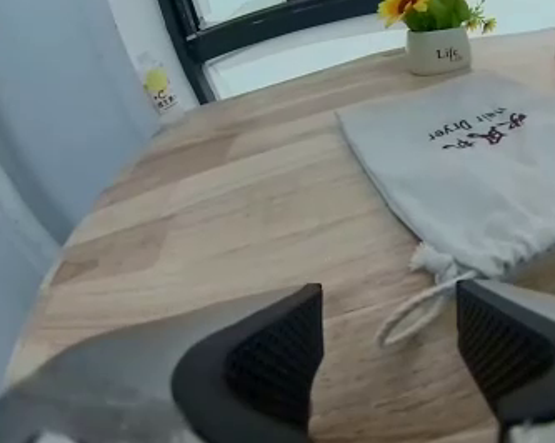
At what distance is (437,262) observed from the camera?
122 millimetres

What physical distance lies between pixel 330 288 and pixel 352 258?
2.5 cm

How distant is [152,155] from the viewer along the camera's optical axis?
0.532 meters

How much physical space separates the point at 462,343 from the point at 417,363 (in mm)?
26

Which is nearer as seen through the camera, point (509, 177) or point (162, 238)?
point (509, 177)

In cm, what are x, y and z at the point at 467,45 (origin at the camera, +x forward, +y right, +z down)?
(26.7, 30.0, -29.5)

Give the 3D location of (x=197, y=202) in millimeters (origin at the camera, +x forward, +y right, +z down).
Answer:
(314, -94, -20)

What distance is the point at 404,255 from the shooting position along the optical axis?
14.9 centimetres

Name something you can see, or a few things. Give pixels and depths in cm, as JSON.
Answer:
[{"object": "bag", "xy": [499, 159], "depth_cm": 14.5}]

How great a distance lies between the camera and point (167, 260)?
10.32 inches

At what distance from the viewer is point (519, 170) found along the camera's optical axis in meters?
0.127

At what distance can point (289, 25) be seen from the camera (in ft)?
2.358

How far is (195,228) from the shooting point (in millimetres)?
277

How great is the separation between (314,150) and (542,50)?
541 millimetres

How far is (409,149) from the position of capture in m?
0.207

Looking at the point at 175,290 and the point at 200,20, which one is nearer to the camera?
the point at 175,290

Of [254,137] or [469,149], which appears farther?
[254,137]

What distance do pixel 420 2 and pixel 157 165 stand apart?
0.519m
